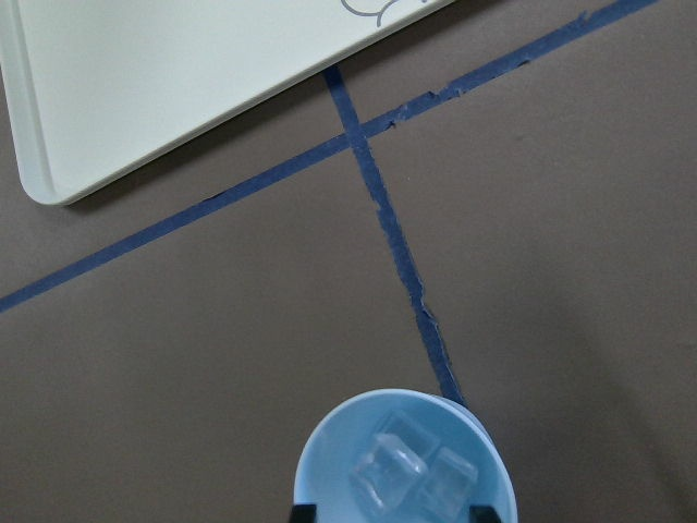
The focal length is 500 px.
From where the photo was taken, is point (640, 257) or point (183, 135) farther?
point (183, 135)

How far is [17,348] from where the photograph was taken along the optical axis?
0.340m

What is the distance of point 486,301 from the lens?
25.4cm

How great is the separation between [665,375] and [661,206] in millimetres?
78

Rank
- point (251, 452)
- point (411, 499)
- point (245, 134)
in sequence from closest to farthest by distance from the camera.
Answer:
1. point (411, 499)
2. point (251, 452)
3. point (245, 134)

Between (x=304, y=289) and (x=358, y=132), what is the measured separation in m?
0.095

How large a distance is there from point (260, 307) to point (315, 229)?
0.181 feet

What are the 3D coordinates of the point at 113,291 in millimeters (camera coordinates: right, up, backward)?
(-152, -20, -323)

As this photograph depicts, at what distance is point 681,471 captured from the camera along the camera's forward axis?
0.714 feet

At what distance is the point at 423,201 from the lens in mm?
272

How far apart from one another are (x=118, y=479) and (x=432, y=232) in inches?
9.30

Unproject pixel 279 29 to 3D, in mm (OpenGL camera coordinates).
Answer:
(-44, 144, -316)

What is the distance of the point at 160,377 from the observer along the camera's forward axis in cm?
30.3

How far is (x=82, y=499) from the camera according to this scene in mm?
306

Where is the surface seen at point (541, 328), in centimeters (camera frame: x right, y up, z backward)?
(9.3, -3.3, -24.4)

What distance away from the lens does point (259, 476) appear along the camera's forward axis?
275mm

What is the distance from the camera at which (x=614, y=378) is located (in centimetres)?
23.1

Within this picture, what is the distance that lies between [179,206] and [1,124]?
7.09 inches

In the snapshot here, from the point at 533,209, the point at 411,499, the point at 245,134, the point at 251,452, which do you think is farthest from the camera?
the point at 245,134

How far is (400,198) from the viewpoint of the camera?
0.906 ft

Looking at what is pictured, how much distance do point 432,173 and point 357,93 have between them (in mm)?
68

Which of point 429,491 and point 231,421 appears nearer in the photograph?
point 429,491
